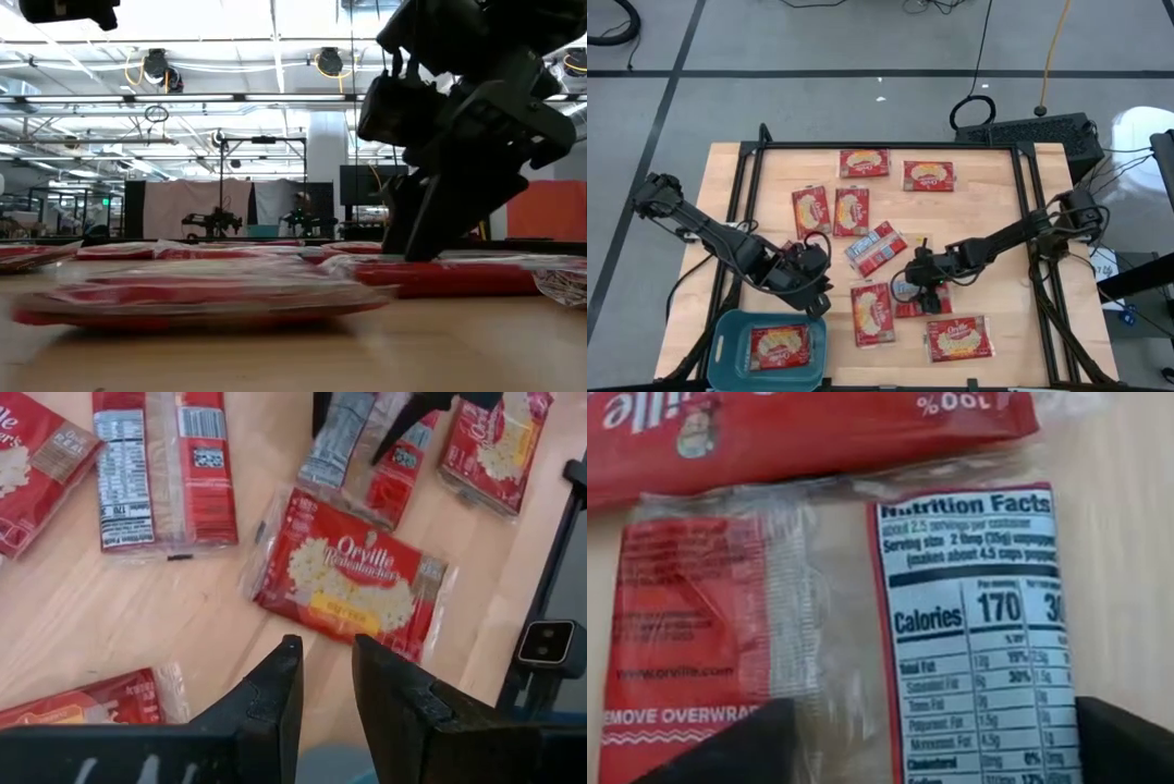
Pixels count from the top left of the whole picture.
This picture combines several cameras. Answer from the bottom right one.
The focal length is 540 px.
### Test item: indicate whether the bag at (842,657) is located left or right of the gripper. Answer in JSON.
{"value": "left"}

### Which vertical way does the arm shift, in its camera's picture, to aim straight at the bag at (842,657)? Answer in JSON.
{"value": "up"}

